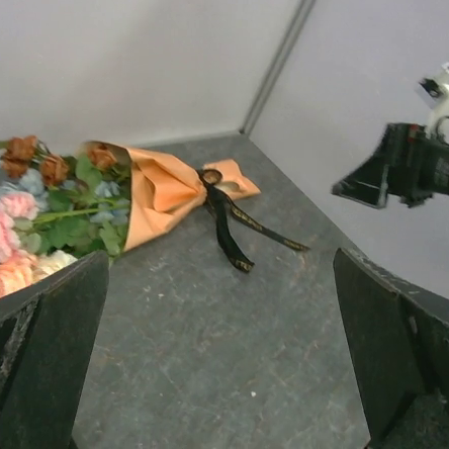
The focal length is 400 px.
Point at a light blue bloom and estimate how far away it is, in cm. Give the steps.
Location: (31, 183)
Opposite edges: (24, 175), (42, 191)
Size in pixels = √((42 − 24)² + (191 − 175)²) = 24 px
Actual size ≈ 3.7 cm
Depth = focal length × actual size ÷ size in pixels = 400 × 3.7 ÷ 24 = 61.7 cm
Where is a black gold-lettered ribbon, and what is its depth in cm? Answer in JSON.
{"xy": [220, 203], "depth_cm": 79.5}
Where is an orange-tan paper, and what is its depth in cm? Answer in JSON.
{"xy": [169, 190], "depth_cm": 71.7}
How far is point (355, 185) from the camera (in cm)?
48.3
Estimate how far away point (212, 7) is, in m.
0.789
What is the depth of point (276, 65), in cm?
101.7
